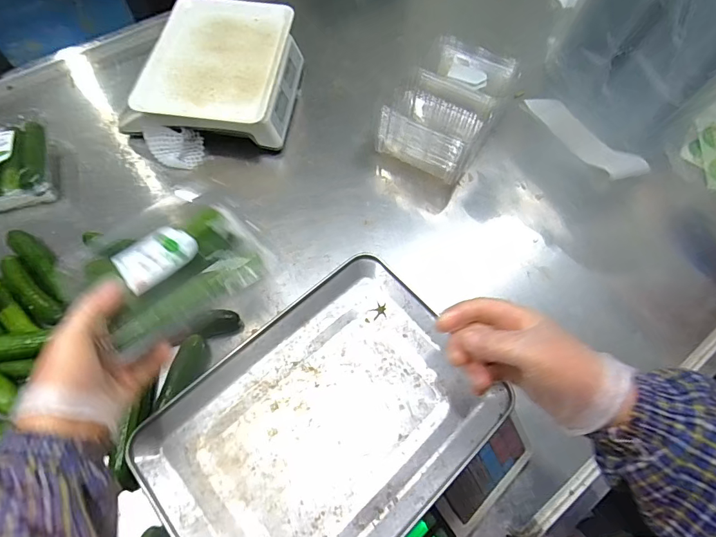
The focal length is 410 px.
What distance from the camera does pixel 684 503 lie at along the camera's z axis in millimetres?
279

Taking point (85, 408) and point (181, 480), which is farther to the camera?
point (181, 480)

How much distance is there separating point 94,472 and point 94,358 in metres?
0.08

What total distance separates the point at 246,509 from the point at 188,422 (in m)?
0.10

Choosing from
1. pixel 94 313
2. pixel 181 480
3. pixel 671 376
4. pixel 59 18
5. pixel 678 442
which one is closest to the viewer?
pixel 678 442

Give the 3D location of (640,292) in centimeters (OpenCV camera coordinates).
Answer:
(71.9, 6.1, 104.9)

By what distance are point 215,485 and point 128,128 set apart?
0.57 m

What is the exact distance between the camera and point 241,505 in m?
0.39

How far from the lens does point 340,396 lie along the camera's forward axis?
43.7 cm

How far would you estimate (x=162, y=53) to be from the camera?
2.213ft

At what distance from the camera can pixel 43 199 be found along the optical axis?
64.6 cm

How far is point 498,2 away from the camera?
2.949 feet

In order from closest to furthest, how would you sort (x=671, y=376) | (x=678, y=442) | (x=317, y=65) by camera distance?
(x=678, y=442), (x=671, y=376), (x=317, y=65)

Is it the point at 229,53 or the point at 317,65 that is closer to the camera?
the point at 229,53

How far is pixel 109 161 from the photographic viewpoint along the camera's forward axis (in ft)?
2.41

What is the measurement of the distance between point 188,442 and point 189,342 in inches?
6.28

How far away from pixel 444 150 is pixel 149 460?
53.7 cm

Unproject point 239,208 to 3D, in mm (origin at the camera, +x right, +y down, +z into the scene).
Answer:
(-196, -100, 681)

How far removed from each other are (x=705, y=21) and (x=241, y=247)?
2.141 feet

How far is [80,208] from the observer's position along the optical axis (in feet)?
2.21

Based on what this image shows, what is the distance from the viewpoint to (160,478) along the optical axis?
0.39 meters

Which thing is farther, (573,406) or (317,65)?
(317,65)

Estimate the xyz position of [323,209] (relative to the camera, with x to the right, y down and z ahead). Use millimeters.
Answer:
(-57, -97, 676)
